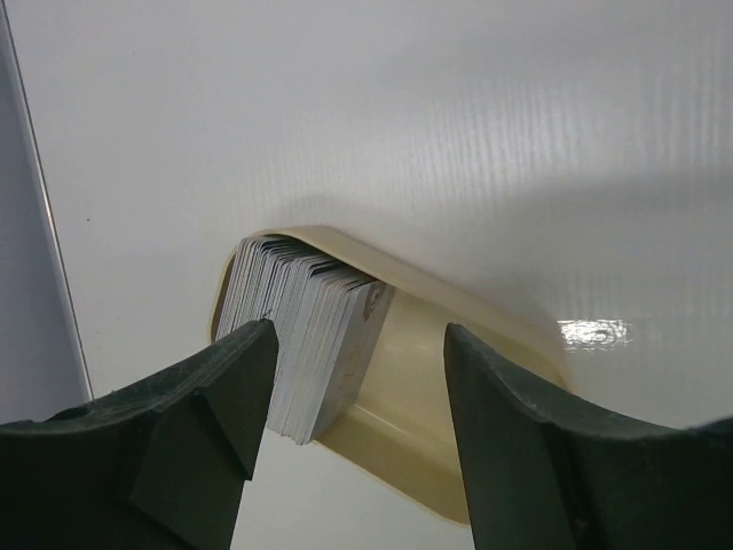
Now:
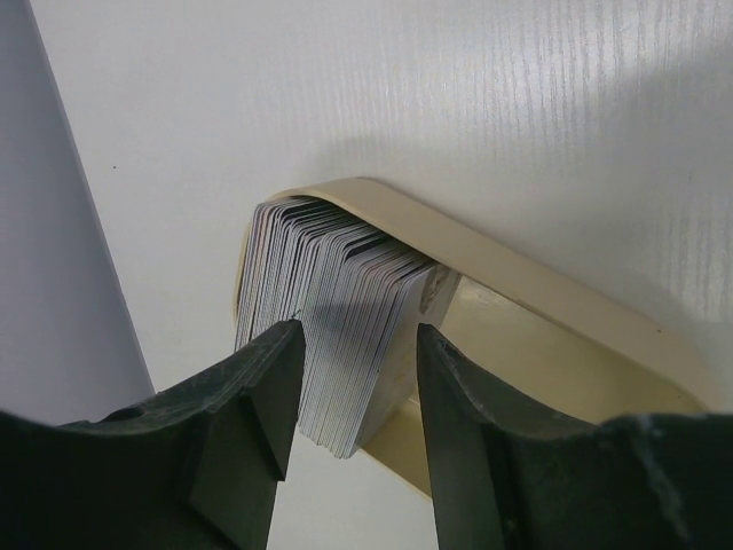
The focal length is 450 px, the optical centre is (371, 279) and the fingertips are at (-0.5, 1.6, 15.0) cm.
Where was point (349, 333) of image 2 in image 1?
[311, 335]
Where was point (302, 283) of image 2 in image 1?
[276, 296]
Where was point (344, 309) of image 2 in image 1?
[308, 314]
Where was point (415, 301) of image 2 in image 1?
[360, 309]
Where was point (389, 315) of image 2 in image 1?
[342, 319]
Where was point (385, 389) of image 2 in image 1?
[337, 384]
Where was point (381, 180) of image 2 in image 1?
[330, 227]
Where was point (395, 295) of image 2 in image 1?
[346, 301]
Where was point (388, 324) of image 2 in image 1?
[341, 327]
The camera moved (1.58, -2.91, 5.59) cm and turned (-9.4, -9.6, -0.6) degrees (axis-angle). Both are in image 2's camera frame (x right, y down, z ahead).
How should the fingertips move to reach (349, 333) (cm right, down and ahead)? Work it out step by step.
Match in image 1: (311, 335)
Lens distortion: small
Without the rotation = (311, 335) rotated by (9.4, 9.6, 0.6) degrees = (387, 260)
Disparity in y = 260 - 333 = -73 px
Pixels from centre = 260 - 279 = -19 px
Depth = (focal length × move down - pixels from centre × move ahead) / disparity = (450 × (-2.91) - (-19) × 5.59) / (-73) = (-1309.5 - (-106.21)) / (-73) = -1203.29 / (-73) = 16.5 cm
Right of the camera = (x - centre x) × depth / focal length = (349 - 371) × 16.5 / 450 = -0.8 cm
Down from the camera = (y - centre y) × depth / focal length = (333 - 279) × 16.5 / 450 = 2.0 cm
Offset = (right, down, depth) - fingertips = (-0.8, 2.0, 16.5) - (-0.5, 1.6, 15.0) = (-0.3, 0.4, 1.5) cm
Between the fingers? maybe
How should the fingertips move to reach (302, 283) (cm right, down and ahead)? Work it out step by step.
Match in image 1: (276, 296)
Lens distortion: small
Without the rotation = (276, 296) rotated by (9.4, 9.6, 0.6) degrees = (353, 222)
Disparity in y = 222 - 283 = -61 px
Pixels from centre = 222 - 279 = -57 px
Depth = (focal length × move down - pixels from centre × move ahead) / disparity = (450 × (-2.91) - (-57) × 5.59) / (-61) = (-1309.5 - (-318.63)) / (-61) = -990.87 / (-61) = 16.2 cm
Right of the camera = (x - centre x) × depth / focal length = (302 - 371) × 16.2 / 450 = -2.5 cm
Down from the camera = (y - centre y) × depth / focal length = (283 - 279) × 16.2 / 450 = 0.1 cm
Offset = (right, down, depth) - fingertips = (-2.5, 0.1, 16.2) - (-0.5, 1.6, 15.0) = (-2.0, -1.5, 1.2) cm
Between the fingers? no
